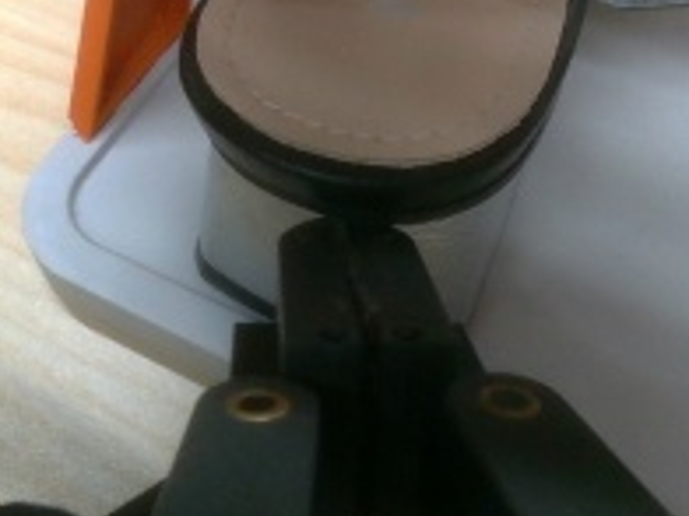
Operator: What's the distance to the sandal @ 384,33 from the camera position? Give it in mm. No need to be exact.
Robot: 104mm
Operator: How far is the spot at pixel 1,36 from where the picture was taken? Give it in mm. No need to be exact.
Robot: 185mm
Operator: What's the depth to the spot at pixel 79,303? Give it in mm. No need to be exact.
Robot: 143mm
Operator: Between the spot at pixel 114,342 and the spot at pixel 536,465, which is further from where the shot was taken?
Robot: the spot at pixel 114,342
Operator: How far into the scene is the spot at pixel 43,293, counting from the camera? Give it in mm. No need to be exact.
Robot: 150mm
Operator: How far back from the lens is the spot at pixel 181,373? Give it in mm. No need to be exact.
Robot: 142mm
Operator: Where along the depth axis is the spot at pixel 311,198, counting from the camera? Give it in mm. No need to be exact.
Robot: 97mm
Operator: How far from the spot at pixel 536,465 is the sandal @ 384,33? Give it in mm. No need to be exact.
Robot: 63mm
